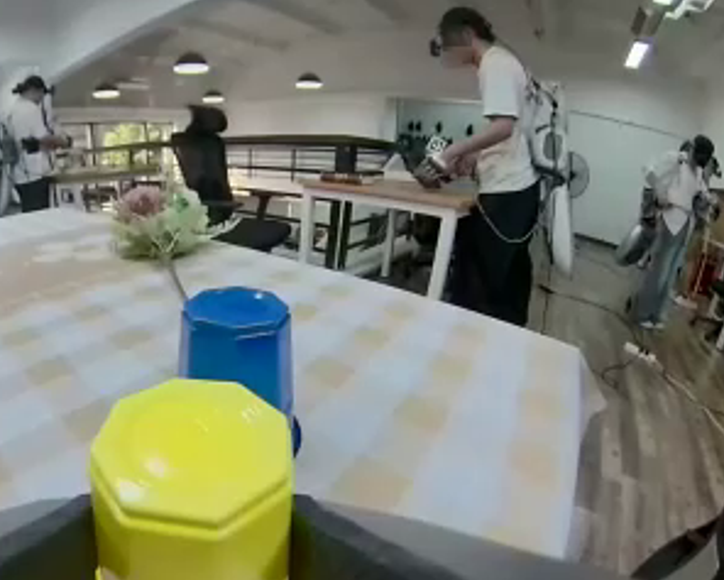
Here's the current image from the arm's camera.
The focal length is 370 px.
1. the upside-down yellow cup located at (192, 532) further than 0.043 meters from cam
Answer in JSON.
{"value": true}
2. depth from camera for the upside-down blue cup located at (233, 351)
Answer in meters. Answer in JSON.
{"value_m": 0.141}
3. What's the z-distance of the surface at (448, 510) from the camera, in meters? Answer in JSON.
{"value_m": 0.170}
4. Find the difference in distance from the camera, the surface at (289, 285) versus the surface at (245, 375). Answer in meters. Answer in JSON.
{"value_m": 0.267}
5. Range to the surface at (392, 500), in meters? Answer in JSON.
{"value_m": 0.168}
